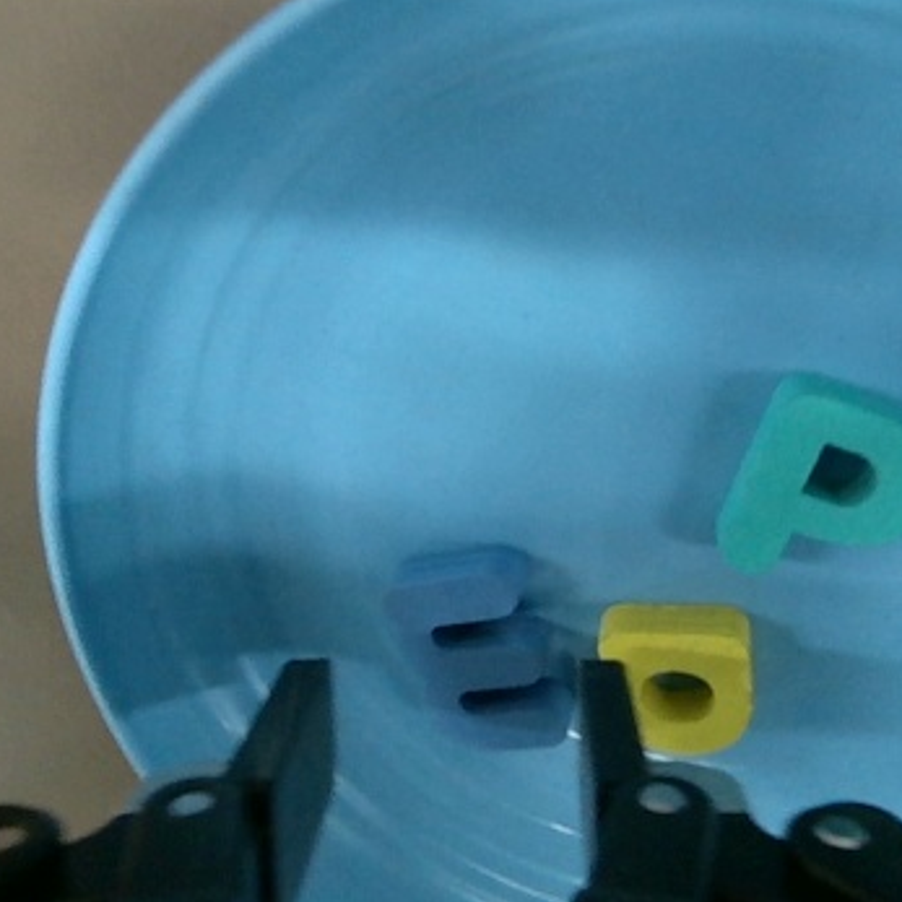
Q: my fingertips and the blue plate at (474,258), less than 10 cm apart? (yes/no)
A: yes
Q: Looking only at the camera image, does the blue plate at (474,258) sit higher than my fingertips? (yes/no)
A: yes
